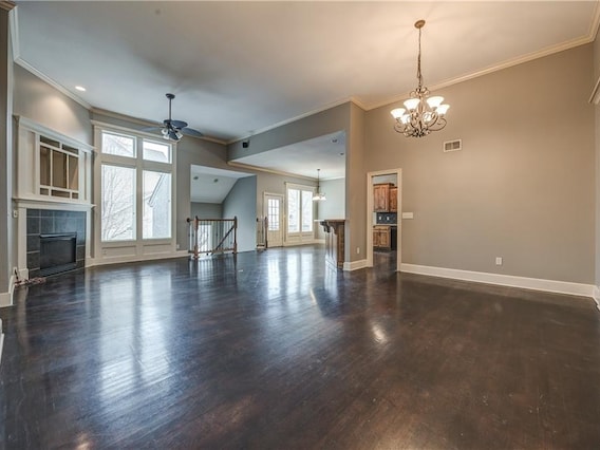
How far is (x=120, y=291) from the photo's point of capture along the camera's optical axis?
4.13 metres

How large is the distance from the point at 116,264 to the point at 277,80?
540cm

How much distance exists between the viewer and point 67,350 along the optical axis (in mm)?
2293

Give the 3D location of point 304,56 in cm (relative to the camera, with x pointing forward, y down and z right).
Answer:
(409, -251, 7)

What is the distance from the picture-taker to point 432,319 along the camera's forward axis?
2963 mm

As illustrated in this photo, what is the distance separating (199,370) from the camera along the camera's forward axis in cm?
199

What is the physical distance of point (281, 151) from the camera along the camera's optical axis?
756 centimetres

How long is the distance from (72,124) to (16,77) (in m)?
1.23

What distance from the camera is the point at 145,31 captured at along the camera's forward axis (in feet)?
11.7

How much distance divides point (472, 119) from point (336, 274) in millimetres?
3562

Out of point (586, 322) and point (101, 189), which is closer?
point (586, 322)

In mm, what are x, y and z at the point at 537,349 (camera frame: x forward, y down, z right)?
(2296, 1045, 1996)

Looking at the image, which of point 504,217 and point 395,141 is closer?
point 504,217

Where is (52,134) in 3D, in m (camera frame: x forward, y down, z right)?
(5.08, -1.66, -4.54)

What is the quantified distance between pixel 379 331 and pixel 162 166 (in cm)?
689

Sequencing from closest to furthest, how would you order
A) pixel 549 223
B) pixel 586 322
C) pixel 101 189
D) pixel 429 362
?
1. pixel 429 362
2. pixel 586 322
3. pixel 549 223
4. pixel 101 189

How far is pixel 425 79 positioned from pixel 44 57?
6076 mm

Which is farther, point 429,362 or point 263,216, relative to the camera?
point 263,216

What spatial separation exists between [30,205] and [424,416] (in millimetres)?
6311

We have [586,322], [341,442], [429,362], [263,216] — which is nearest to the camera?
[341,442]

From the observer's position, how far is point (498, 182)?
4.35m

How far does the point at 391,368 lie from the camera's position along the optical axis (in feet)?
6.59

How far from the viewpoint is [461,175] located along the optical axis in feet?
15.5
